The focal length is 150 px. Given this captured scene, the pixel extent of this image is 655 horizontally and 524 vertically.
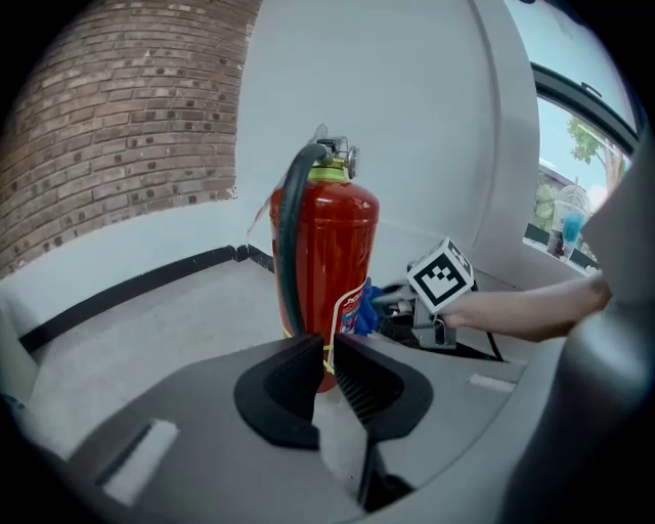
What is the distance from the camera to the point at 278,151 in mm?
502

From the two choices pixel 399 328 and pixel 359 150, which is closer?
pixel 359 150

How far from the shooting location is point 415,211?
0.313 metres

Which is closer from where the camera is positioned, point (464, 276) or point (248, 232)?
point (464, 276)

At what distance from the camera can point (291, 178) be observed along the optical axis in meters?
0.089

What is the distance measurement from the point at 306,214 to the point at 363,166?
0.323 m

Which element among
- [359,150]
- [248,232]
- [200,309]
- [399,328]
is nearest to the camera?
[359,150]

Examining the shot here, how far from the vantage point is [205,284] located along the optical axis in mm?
603

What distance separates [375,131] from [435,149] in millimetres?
149

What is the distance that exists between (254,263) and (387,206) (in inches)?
28.42

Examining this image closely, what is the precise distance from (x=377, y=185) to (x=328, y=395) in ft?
1.645

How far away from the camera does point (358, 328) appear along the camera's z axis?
0.237 meters

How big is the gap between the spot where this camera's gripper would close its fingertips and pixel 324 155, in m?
0.150

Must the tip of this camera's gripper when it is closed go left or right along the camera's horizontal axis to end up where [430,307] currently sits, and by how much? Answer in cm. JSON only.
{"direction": "right", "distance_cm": 12.9}

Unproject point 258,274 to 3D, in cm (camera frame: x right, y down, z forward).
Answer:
(-32.4, 6.9, 71.2)

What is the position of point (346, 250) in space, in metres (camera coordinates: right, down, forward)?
(0.019, -0.010, 0.140)

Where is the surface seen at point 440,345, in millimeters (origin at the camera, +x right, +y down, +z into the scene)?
(182, 134, 193)

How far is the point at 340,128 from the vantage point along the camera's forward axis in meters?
0.347

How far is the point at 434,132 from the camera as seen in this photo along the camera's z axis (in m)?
0.227

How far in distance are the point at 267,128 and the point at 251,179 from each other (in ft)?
0.816

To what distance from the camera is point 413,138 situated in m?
0.258

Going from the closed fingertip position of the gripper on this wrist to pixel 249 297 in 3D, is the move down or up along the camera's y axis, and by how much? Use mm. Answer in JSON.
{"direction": "down", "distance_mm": 91}

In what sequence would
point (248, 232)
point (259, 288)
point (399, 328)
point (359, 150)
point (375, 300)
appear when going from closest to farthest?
point (375, 300) → point (359, 150) → point (399, 328) → point (259, 288) → point (248, 232)

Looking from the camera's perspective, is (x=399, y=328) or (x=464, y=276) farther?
(x=399, y=328)

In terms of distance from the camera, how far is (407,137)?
265 mm

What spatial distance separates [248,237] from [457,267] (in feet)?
2.877

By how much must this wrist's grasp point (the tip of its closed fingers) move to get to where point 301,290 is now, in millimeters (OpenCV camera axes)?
(-34, -22, 53)
